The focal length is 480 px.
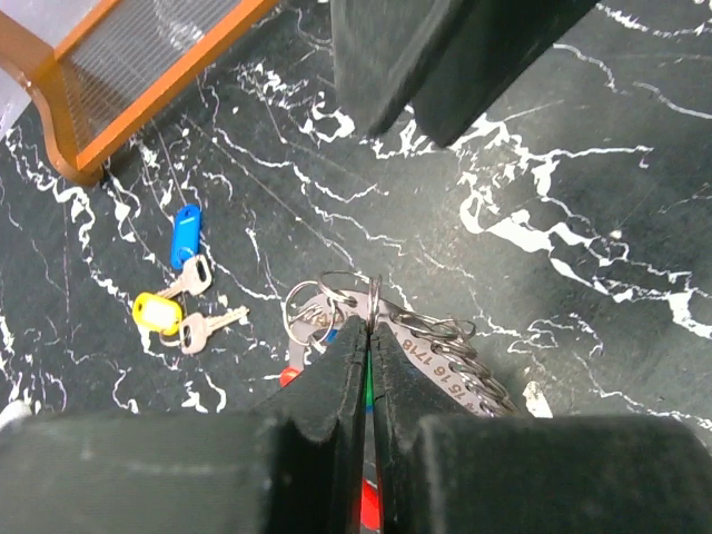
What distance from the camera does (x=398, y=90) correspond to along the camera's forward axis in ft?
0.295

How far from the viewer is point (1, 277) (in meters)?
0.437

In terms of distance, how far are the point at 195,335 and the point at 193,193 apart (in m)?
0.108

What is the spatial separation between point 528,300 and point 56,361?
0.341m

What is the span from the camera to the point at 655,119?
0.215 metres

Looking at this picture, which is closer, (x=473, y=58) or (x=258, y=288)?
(x=473, y=58)

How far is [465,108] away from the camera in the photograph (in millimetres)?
122

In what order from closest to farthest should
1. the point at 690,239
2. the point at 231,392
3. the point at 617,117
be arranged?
the point at 690,239, the point at 617,117, the point at 231,392

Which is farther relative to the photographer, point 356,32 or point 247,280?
point 247,280

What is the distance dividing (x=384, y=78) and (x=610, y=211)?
0.539 feet

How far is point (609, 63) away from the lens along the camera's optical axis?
234mm

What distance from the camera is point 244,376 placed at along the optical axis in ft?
0.913

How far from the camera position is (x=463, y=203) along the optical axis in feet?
0.812

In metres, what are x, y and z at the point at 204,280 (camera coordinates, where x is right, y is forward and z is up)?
(-0.098, 0.316, -0.009)

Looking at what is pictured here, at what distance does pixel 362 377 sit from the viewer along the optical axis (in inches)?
3.96

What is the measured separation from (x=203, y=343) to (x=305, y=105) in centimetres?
16.9

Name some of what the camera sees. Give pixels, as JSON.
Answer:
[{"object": "keyring", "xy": [330, 302]}]

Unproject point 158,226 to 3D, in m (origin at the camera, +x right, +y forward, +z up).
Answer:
(-0.144, 0.357, 0.030)
